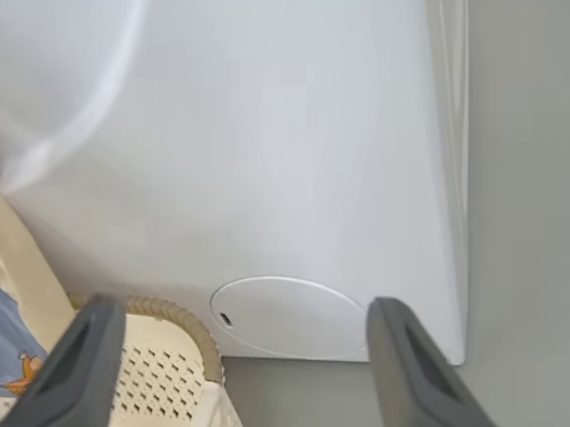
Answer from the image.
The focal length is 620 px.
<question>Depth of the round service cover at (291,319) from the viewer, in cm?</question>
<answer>37.4 cm.</answer>
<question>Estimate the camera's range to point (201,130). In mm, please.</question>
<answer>264 mm.</answer>
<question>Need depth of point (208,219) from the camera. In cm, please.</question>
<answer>31.1 cm.</answer>
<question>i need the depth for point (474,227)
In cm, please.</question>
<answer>46.5 cm.</answer>
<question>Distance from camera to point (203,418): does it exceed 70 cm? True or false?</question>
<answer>False.</answer>
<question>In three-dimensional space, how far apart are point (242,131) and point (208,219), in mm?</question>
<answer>67 mm.</answer>
